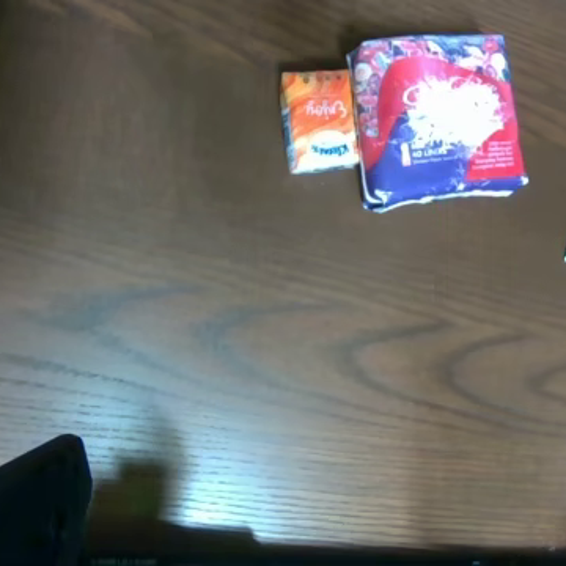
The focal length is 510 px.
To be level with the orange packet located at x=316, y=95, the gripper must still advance 34.2 centimetres.
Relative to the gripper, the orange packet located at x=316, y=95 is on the left.
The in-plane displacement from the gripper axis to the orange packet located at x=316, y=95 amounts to 1.1 centimetres left and 3.0 centimetres up.
